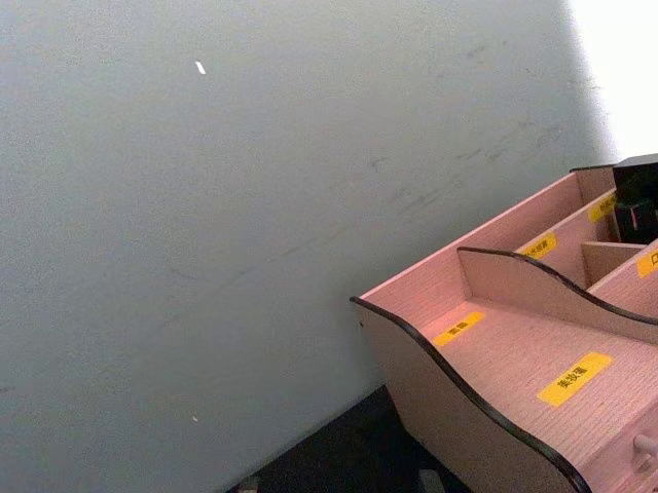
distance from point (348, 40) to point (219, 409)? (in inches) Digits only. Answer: 14.5
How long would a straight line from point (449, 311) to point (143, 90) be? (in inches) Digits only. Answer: 12.8
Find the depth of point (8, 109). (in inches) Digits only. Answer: 11.7
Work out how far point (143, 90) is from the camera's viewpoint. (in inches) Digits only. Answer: 12.8
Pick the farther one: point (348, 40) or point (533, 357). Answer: point (348, 40)
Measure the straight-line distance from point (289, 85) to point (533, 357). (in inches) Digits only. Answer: 11.7
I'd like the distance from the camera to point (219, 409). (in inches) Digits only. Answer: 15.2
